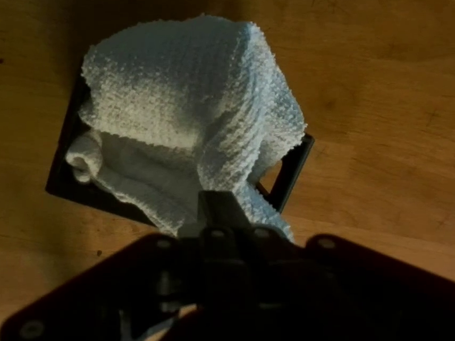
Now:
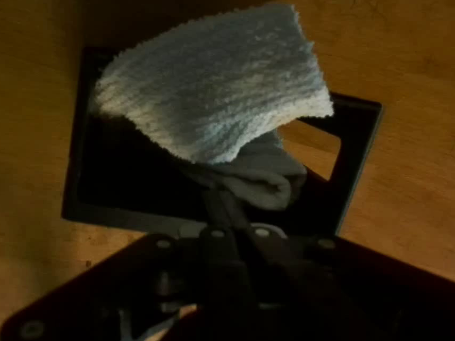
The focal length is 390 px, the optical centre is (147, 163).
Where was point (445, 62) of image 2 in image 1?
[409, 46]
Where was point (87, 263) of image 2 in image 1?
[99, 253]
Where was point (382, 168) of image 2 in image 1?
[361, 148]
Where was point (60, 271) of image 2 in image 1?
[76, 260]
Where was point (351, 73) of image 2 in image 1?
[319, 64]
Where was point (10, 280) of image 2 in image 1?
[34, 270]
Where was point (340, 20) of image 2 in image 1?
[302, 18]
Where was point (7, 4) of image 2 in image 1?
[12, 34]
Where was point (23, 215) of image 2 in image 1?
[40, 212]
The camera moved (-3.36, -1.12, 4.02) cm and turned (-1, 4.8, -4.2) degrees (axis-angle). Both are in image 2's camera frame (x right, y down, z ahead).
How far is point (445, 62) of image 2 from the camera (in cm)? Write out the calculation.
In image 1: (409, 46)
Lens distortion: small
With the camera's turn undone = (409, 46) rotated by (1, -4.8, 4.2) degrees = (373, 62)
Parallax in x = 373 - 445 = -72 px
Pixels from centre = 373 - 147 = 226 px
Depth = (focal length * move right - pixels from centre * move ahead) / parallax = (390 * (-3.36) - 226 * 4.02) / (-72) = (-1310.4 - 908.52) / (-72) = -2218.92 / (-72) = 30.8 cm
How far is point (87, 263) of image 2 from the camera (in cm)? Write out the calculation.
In image 1: (99, 253)
Lens distortion: small
With the camera's turn undone = (99, 253) rotated by (1, -4.8, 4.2) degrees = (59, 242)
Parallax in x = 59 - 87 = -28 px
Pixels from centre = 59 - 147 = -88 px
Depth = (focal length * move right - pixels from centre * move ahead) / parallax = (390 * (-3.36) - (-88) * 4.02) / (-28) = (-1310.4 - (-353.76)) / (-28) = -956.64 / (-28) = 34.2 cm
